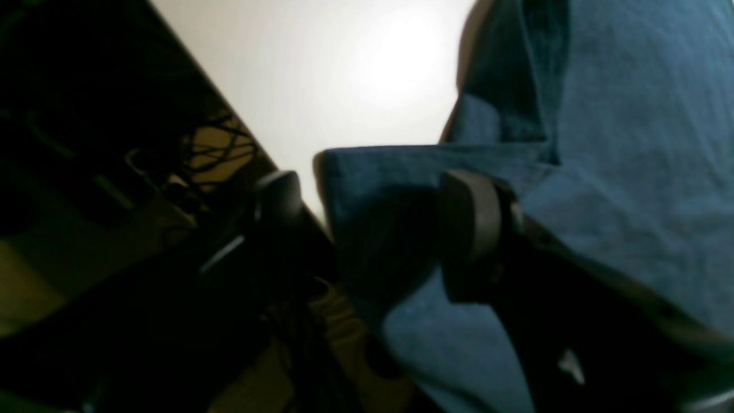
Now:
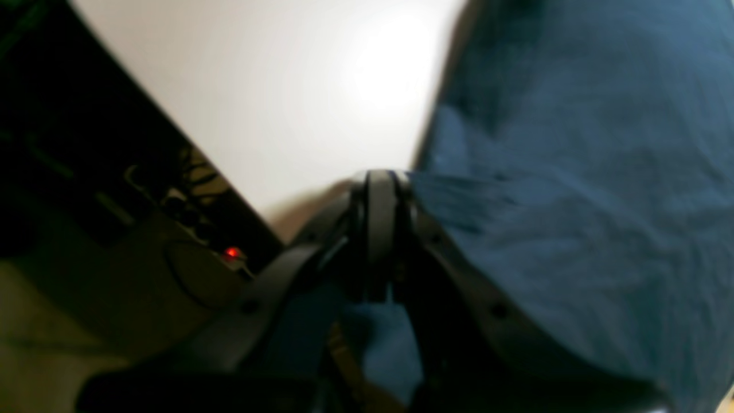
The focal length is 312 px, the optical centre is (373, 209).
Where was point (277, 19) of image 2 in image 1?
out of view
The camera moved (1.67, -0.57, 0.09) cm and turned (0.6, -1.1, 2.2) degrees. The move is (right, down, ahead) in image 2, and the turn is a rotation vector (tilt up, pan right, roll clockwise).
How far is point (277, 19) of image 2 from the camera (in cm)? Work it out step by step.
In image 1: out of view, so can't triangulate
Depth by eye ≈ 11.2 cm
